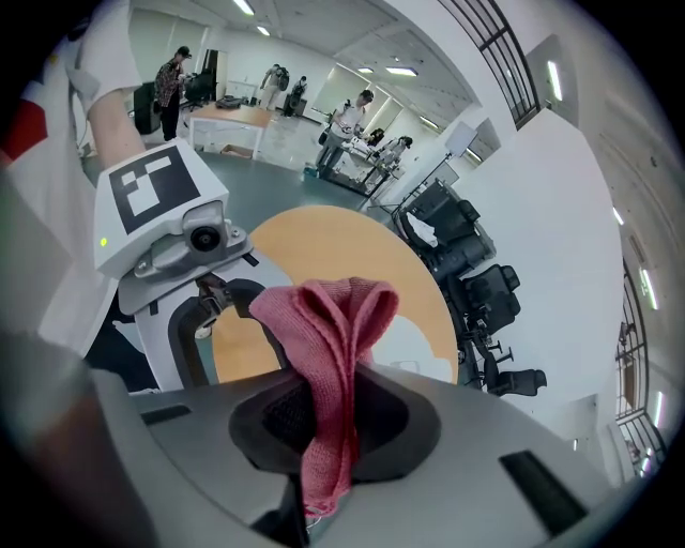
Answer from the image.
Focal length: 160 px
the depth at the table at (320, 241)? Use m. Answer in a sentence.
It's about 0.54 m away.
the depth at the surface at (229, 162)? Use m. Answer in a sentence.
It's about 1.57 m away.
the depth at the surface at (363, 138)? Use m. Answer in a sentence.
It's about 5.44 m away.
